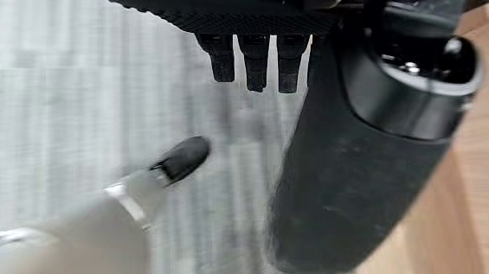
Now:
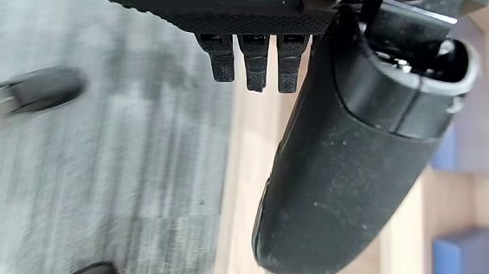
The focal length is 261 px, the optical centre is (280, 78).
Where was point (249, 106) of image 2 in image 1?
hidden
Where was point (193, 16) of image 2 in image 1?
on the gripper
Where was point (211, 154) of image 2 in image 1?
hidden
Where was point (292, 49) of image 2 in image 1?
on the gripper
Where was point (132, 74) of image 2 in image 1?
[237, 128]
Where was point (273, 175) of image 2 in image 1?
on the gripper
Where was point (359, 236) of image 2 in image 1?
on the gripper
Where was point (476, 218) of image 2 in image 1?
out of view
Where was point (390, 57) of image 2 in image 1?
on the gripper
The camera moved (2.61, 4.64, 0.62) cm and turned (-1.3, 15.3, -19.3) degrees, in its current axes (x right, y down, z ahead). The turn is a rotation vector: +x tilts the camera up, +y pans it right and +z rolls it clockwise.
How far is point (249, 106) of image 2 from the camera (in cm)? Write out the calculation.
Same point in image 1: hidden, so can't triangulate
Depth: about 66.6 cm
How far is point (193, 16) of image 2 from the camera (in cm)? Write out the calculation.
Same point in image 1: it moves with the camera, so can't triangulate
Depth: about 8.1 cm
